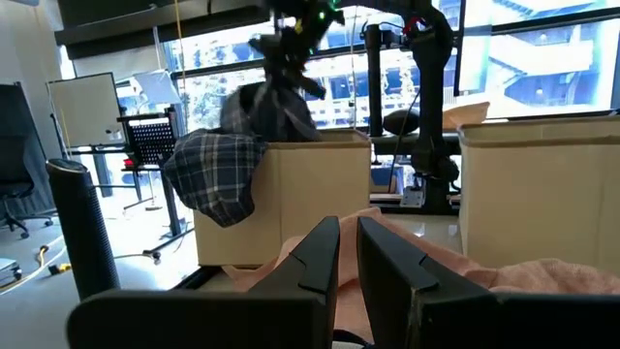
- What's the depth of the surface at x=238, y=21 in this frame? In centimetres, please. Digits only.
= 316.7
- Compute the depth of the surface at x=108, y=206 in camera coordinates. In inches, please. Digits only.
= 133.5
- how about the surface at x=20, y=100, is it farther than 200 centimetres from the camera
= yes
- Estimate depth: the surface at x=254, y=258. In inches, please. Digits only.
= 21.1
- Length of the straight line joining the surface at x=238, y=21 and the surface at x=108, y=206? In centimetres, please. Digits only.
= 242.3
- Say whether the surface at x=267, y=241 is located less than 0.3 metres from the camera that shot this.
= no
